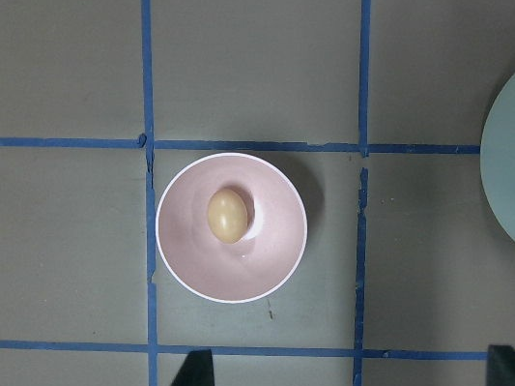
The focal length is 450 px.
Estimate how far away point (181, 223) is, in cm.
47.6
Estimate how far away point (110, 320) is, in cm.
52.4
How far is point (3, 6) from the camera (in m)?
0.488
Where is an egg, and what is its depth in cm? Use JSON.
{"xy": [228, 222], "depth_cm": 47.0}
